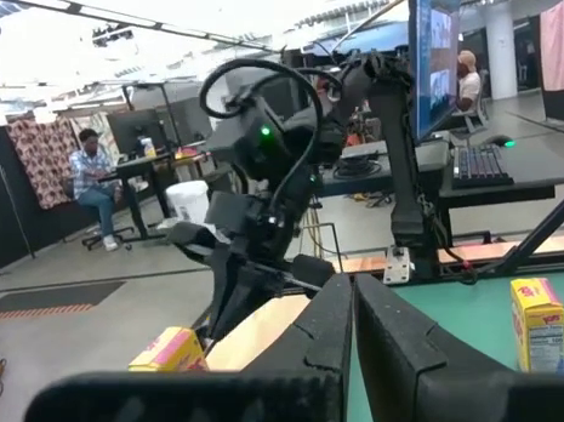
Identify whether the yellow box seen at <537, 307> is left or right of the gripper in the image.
Right
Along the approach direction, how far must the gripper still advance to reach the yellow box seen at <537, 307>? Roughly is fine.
About 277 millimetres
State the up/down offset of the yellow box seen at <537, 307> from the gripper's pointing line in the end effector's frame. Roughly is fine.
180 millimetres down
